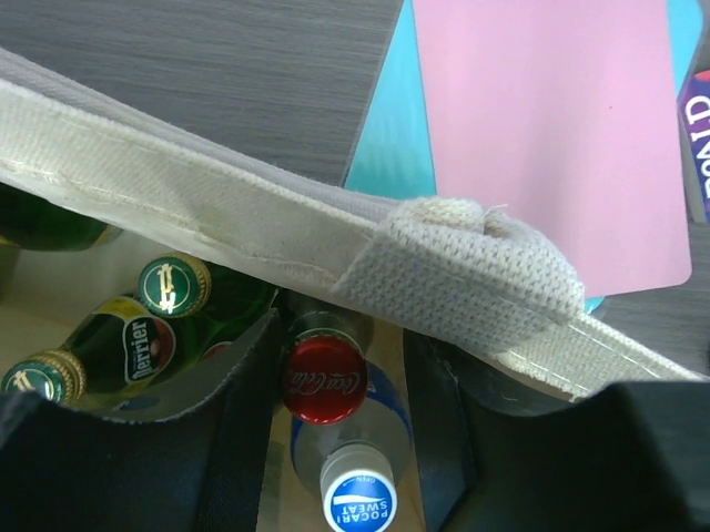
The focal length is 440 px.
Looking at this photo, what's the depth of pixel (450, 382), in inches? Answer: 3.4
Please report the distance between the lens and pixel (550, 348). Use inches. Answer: 3.4
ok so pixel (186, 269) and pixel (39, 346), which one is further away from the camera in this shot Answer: pixel (39, 346)
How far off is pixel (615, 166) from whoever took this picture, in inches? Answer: 14.9
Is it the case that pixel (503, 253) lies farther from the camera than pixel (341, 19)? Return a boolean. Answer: false
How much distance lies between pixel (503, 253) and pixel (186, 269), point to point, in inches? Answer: 5.6
